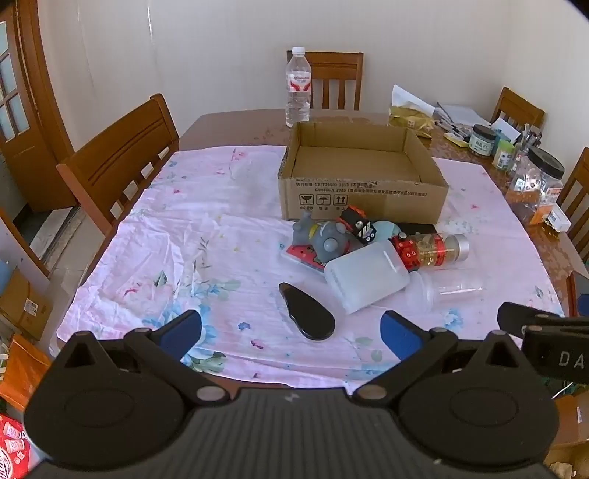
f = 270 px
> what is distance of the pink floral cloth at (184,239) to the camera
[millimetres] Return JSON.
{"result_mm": 388}
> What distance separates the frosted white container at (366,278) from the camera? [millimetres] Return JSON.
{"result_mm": 288}
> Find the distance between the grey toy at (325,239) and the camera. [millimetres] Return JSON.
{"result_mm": 325}
